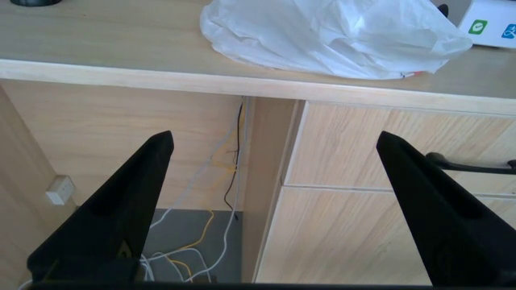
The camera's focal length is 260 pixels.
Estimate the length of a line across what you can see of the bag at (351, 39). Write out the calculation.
Real size ≈ 24.5 cm
Edge pixels: (207, 39), (469, 39)
Size in pixels = 469 - 207 = 262 px
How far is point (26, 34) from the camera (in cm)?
26.3
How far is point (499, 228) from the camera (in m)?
0.076
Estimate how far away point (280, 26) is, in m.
0.239
